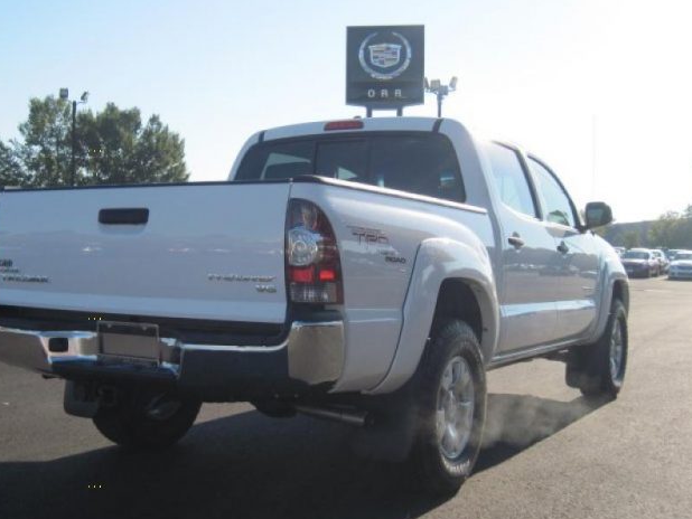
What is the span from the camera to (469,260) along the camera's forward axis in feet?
15.4

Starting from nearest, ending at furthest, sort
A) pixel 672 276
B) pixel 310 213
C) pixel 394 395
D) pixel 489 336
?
pixel 310 213, pixel 394 395, pixel 489 336, pixel 672 276

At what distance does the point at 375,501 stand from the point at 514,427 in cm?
223

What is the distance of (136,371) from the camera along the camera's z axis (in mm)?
3814

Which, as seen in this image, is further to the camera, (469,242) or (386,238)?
(469,242)

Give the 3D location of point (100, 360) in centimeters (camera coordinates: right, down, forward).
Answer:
(-115, 47, 395)

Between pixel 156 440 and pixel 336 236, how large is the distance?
2.41m

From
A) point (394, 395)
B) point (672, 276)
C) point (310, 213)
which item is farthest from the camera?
point (672, 276)

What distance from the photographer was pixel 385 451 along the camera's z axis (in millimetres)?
4157

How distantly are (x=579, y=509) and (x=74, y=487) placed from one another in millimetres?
2633

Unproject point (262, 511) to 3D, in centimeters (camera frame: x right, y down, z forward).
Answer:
(-41, 125, 420)

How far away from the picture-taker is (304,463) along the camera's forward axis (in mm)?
5229

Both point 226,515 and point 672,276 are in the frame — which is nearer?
point 226,515

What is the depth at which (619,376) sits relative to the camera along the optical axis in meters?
7.88

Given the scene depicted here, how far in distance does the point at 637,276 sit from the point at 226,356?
44723 mm

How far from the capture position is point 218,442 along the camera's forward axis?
5690mm

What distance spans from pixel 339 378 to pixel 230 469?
5.39 ft

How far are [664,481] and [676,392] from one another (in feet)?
10.8

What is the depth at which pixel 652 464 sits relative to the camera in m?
5.32

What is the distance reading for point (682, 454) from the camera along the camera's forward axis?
5.58 m

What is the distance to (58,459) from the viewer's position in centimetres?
508

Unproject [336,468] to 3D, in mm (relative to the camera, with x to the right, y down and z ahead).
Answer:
(-58, 1254, 5131)
